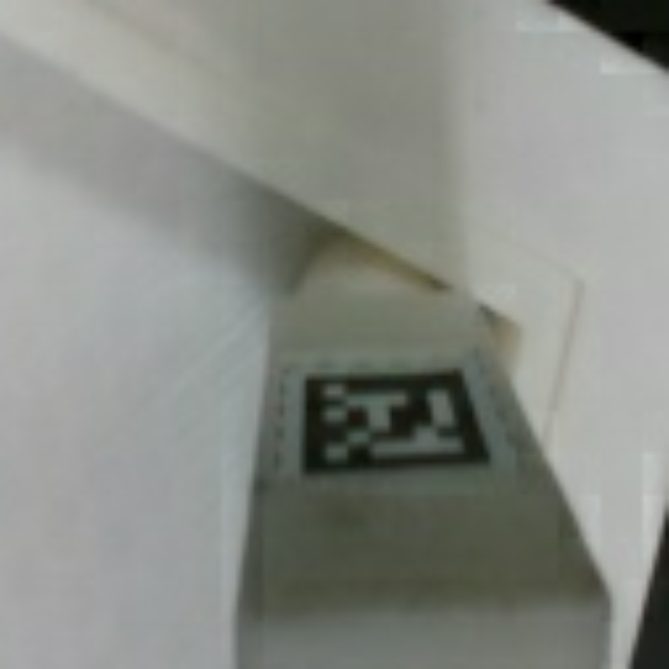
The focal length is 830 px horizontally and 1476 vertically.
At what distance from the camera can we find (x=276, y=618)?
0.205 ft

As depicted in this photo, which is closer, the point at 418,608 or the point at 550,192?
the point at 418,608

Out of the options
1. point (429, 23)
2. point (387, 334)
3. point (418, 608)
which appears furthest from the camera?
point (429, 23)

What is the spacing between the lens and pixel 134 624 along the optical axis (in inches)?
6.49

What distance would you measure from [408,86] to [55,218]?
0.069 m

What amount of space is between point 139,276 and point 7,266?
0.078 feet

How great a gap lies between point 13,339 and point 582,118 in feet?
0.341

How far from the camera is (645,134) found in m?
0.124

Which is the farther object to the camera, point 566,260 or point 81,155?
point 81,155

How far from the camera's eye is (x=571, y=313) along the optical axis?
12.8 cm

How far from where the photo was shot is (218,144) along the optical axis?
12.5 centimetres

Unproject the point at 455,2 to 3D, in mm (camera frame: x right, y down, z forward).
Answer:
(18, -27, 121)

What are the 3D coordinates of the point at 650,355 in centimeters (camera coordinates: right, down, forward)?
(4.9, 0.2, 12.9)

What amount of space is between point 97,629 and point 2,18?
0.072m

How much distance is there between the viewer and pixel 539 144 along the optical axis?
0.408ft

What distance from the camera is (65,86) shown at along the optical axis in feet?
0.493

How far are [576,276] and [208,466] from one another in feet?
0.238

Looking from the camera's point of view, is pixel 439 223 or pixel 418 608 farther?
pixel 439 223

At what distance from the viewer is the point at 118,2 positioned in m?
0.122

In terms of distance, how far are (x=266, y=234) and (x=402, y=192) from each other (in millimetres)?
36

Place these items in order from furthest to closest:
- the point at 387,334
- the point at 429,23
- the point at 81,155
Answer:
1. the point at 81,155
2. the point at 429,23
3. the point at 387,334

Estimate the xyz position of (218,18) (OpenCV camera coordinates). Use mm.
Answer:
(-17, -26, 122)

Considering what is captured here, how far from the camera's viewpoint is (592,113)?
0.124 meters
